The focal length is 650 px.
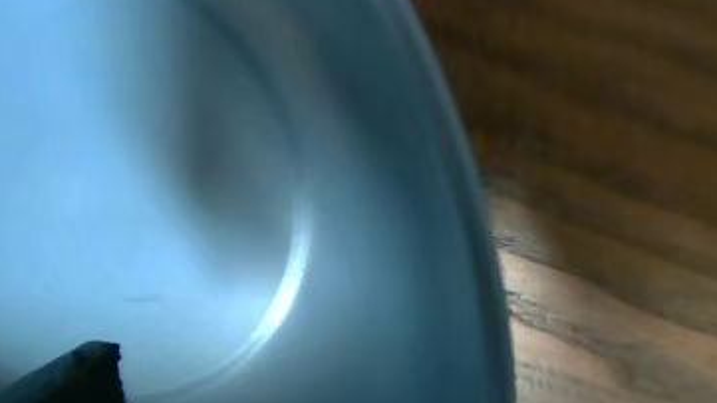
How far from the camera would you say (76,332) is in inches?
5.77

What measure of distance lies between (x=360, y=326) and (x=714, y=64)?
0.267 feet

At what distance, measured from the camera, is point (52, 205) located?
0.138 metres

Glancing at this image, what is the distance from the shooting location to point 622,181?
0.376ft

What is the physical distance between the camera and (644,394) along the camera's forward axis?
0.127 m

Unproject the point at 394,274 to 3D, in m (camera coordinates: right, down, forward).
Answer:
(0.007, 0.014, 0.126)

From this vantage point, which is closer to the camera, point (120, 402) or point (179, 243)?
point (120, 402)

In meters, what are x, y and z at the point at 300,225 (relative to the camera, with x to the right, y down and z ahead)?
(-0.011, 0.004, 0.128)

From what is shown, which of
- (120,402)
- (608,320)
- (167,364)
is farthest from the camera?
(167,364)

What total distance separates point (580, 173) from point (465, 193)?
21mm

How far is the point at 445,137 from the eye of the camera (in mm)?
117

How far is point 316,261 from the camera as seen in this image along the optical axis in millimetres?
129

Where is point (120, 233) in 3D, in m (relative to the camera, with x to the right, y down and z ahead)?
(-0.048, 0.006, 0.137)

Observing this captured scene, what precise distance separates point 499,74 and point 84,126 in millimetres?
82

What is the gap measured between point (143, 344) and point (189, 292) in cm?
1.7

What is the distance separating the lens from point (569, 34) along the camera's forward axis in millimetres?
109

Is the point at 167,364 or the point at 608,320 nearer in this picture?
the point at 608,320

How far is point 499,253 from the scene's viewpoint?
12.4 cm

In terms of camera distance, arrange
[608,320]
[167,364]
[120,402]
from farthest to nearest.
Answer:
[167,364], [608,320], [120,402]

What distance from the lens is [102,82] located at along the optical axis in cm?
12.7

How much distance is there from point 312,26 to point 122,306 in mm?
73

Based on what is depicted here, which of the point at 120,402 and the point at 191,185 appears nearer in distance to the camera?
the point at 120,402

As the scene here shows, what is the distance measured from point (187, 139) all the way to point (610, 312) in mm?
88
